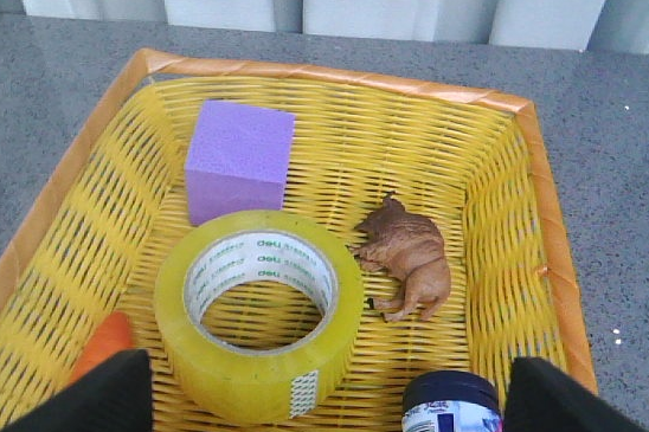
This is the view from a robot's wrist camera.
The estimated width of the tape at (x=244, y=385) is 10.4 cm.
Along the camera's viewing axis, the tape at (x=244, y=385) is 27.8 cm out.
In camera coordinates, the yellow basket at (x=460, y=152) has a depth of 43.5 cm.
